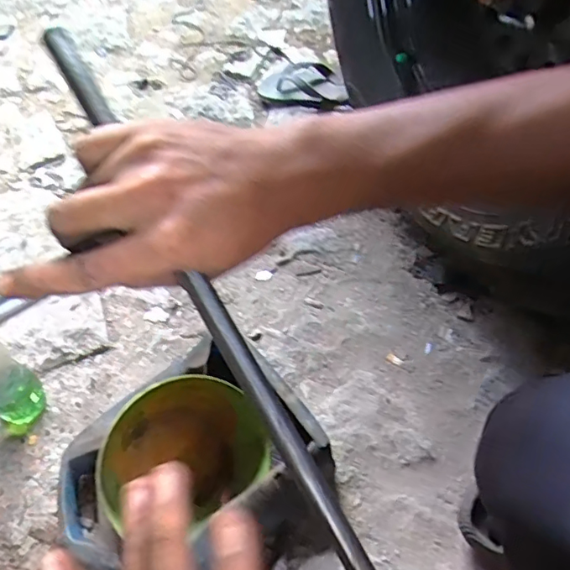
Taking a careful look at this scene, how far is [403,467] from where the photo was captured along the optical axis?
65.0 cm

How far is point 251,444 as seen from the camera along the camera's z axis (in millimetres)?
642

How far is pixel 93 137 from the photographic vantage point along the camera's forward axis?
9.95 inches

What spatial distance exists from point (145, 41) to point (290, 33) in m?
0.351

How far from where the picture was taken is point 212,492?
635mm

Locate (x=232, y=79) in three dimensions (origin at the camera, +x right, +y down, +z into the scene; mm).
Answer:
(-118, -457, 1180)

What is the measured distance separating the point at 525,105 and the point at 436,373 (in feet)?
1.618

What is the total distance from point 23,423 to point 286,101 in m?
0.784

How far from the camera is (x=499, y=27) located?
0.674 m

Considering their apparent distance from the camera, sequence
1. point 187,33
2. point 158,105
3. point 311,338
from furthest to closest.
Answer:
point 187,33 > point 158,105 > point 311,338

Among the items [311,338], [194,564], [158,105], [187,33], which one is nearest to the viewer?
[194,564]

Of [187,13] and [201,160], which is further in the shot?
[187,13]

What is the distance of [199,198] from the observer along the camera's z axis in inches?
9.55

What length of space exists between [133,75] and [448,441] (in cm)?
101.3

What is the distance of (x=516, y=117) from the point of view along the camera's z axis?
0.289 meters

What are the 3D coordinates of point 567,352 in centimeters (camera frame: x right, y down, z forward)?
(37.3, 8.9, 70.3)

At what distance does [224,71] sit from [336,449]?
897 millimetres

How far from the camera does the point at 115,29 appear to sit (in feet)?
4.167

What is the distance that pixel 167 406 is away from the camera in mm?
624

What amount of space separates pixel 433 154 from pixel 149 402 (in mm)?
463

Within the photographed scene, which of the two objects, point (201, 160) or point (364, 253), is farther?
point (364, 253)

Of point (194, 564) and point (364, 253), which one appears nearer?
point (194, 564)

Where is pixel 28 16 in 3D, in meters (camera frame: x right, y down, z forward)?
(-0.653, -0.683, 1.339)
